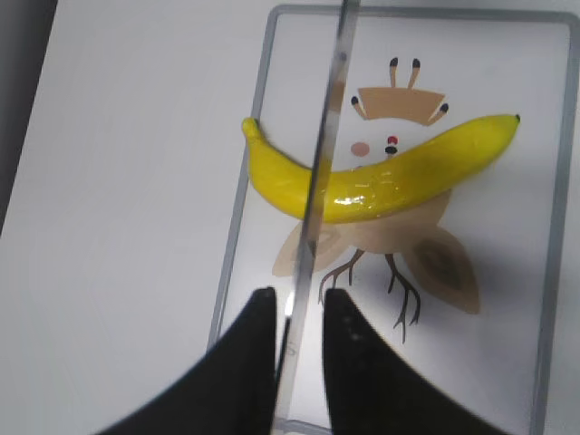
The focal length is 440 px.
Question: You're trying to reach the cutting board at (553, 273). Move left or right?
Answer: right

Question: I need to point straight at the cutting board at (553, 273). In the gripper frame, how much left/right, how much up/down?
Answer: 6.4 inches to the right and 2.7 inches down

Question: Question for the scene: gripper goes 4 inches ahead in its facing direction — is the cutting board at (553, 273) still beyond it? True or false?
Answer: true

